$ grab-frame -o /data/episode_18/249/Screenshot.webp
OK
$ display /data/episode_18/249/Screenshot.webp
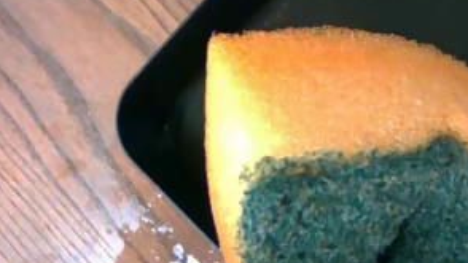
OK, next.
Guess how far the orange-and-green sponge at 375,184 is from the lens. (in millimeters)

59

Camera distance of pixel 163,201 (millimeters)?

280

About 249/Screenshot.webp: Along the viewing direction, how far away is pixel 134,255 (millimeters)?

285

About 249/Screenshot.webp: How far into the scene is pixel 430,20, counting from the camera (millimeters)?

233

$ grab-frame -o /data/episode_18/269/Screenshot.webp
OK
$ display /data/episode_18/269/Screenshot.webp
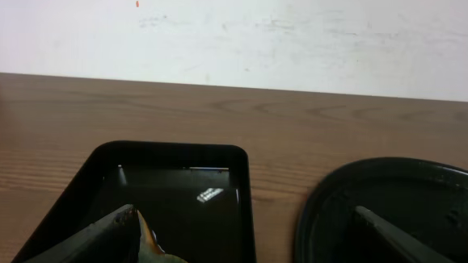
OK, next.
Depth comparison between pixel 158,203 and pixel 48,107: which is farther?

pixel 48,107

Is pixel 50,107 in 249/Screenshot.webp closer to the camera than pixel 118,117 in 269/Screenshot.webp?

Yes

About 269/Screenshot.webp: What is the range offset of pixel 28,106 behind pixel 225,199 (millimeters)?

164

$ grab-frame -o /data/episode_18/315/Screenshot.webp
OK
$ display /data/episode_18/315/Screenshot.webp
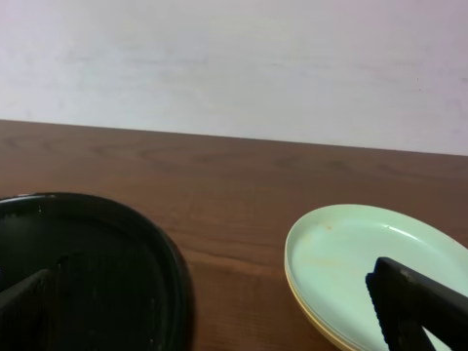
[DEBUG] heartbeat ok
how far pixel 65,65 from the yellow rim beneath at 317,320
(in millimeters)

620

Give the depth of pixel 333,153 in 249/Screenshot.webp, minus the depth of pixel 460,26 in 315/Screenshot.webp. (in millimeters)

-441

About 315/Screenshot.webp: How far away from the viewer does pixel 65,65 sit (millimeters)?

596

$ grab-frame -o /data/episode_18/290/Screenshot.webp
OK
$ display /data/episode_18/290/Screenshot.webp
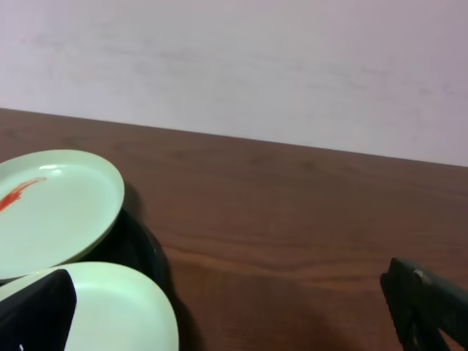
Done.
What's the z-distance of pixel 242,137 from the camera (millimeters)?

617

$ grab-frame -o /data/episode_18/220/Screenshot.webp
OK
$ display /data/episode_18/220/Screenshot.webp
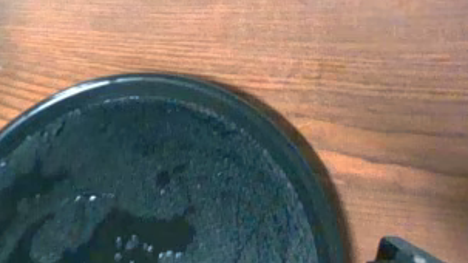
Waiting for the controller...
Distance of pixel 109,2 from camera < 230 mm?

No

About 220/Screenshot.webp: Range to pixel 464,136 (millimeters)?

393

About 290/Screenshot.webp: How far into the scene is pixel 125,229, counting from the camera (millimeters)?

333

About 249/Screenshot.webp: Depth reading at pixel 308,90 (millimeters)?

66

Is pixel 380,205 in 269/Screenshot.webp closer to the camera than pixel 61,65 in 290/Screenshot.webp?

Yes

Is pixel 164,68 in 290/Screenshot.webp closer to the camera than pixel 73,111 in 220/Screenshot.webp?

No

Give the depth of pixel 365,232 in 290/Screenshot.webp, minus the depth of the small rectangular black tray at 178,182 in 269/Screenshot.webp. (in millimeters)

70

